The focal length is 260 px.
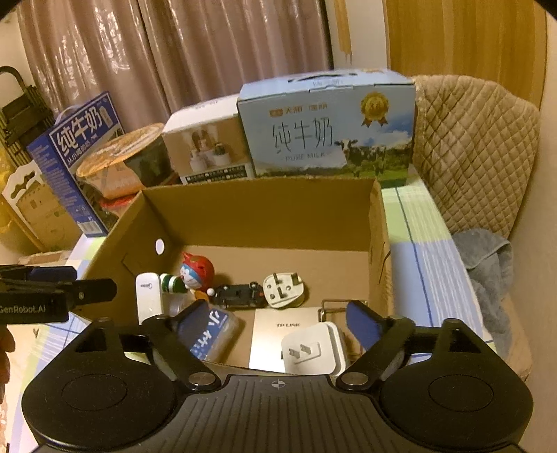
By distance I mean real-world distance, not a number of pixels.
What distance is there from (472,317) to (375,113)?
0.32 metres

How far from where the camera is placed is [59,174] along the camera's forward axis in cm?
36.9

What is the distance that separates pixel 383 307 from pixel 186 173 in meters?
0.37

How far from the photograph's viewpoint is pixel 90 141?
0.42 metres

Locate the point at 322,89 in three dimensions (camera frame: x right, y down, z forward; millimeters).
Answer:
(62, -213, 316)

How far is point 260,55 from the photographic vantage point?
102.1cm

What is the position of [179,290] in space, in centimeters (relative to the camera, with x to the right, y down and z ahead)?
(-14.0, 7.0, 34.8)

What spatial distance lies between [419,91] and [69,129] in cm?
68.6

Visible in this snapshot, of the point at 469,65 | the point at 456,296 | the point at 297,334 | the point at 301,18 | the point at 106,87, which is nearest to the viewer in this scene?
the point at 297,334

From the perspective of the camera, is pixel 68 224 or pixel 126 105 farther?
pixel 126 105

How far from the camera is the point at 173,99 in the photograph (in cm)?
111.8

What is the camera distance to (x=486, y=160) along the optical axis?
0.45 metres

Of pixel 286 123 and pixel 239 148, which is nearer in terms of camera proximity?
pixel 286 123

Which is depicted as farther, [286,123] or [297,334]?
[286,123]

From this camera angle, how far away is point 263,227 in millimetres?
362

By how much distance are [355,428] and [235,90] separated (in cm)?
142.5

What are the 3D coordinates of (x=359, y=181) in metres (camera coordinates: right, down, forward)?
(0.089, -0.066, 0.272)

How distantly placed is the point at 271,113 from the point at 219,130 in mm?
84

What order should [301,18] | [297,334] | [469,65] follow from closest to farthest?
[297,334] < [469,65] < [301,18]

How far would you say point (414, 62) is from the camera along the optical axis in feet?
1.24

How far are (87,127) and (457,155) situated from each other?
0.80 m

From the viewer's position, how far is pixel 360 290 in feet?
1.06

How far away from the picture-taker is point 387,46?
372 millimetres
